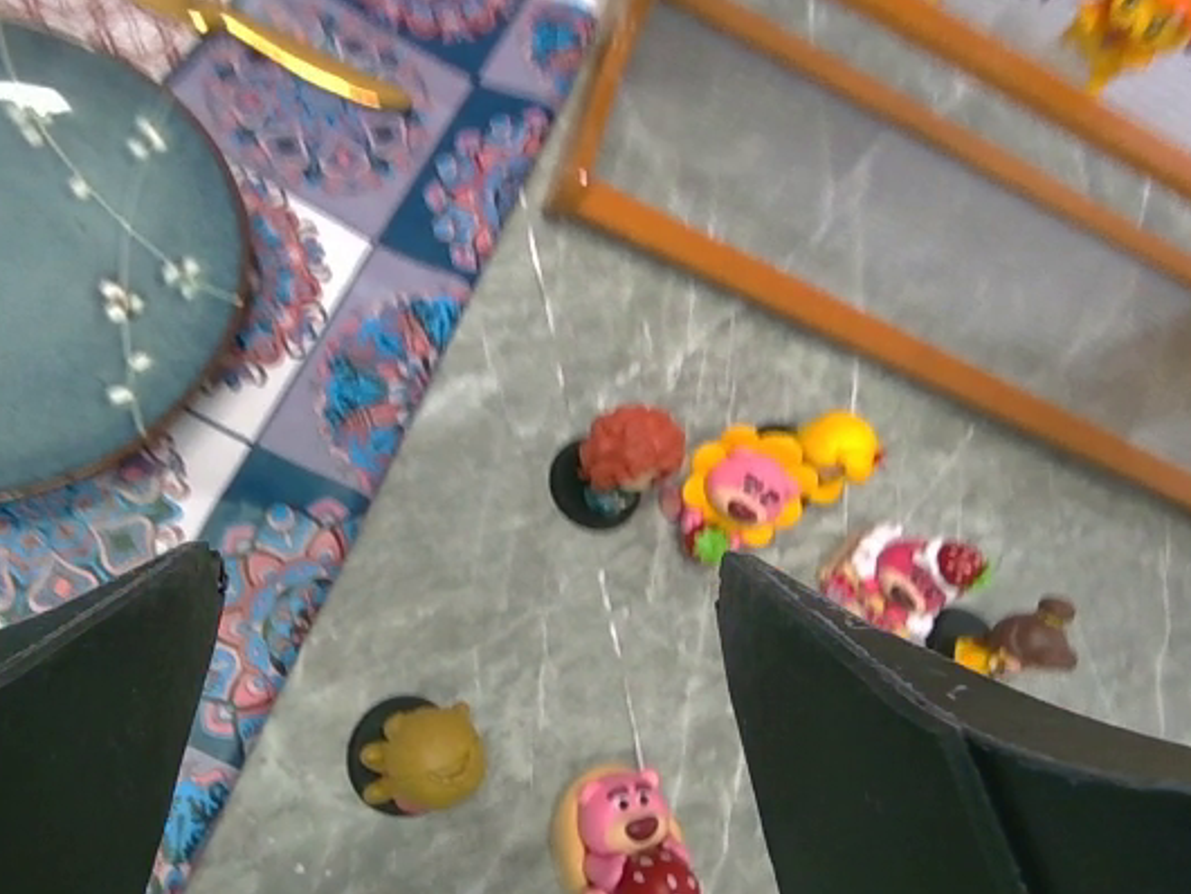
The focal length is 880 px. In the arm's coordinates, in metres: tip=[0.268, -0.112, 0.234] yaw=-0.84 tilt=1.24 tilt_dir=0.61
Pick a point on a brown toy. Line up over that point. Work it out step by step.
Brown toy: at (419, 751)
Spot straight below the gripper: (302, 682)
Error right in the picture ≈ 0.036 m
Error up in the picture ≈ -0.026 m
Picture right, in the arm's axes = (cos(yaw), sin(yaw)) = (cos(-0.84), sin(-0.84)) = (0.667, -0.745)
Picture up, in the arm's axes = (-sin(yaw), cos(yaw)) = (0.745, 0.667)
Move = error right × picture right + error up × picture up = 0.036 × (0.667, -0.745) + (-0.026) × (0.745, 0.667) = (0.005, -0.044) m
New position = tip + move = (0.268, -0.112) + (0.005, -0.044) = (0.273, -0.156) m
Length of the move = √(0.005² + (-0.044)²) = 0.044 m
Lined up to begin with (within 0.02 m)? 0.044 ≥ 0.02, so no
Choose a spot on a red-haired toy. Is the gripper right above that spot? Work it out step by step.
Red-haired toy: at (632, 448)
Spot straight below the gripper: (302, 682)
Error right in the picture ≈ 0.121 m
Error up in the picture ≈ 0.097 m
Picture right, in the arm's axes = (cos(yaw), sin(yaw)) = (cos(-0.84), sin(-0.84)) = (0.667, -0.745)
Picture up, in the arm's axes = (-sin(yaw), cos(yaw)) = (0.745, 0.667)
Move = error right × picture right + error up × picture up = 0.121 × (0.667, -0.745) + 0.097 × (0.745, 0.667) = (0.153, -0.025) m
New position = tip + move = (0.268, -0.112) + (0.153, -0.025) = (0.421, -0.137) m
Length of the move = √(0.153² + (-0.025)²) = 0.155 m
Lined up (within 0.02 m)? 0.155 ≥ 0.02, so no
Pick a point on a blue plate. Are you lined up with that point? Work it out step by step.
Blue plate: at (19, 245)
Spot straight below the gripper: (302, 682)
Error right in the picture ≈ -0.131 m
Error up in the picture ≈ 0.167 m
Picture right, in the arm's axes = (cos(yaw), sin(yaw)) = (cos(-0.84), sin(-0.84)) = (0.667, -0.745)
Picture up, in the arm's axes = (-sin(yaw), cos(yaw)) = (0.745, 0.667)
Move = error right × picture right + error up × picture up = -0.131 × (0.667, -0.745) + 0.167 × (0.745, 0.667) = (0.037, 0.209) m
New position = tip + move = (0.268, -0.112) + (0.037, 0.209) = (0.305, 0.097) m
Length of the move = √(0.037² + 0.209²) = 0.212 m
Lined up (within 0.02 m)? 0.212 ≥ 0.02, so no
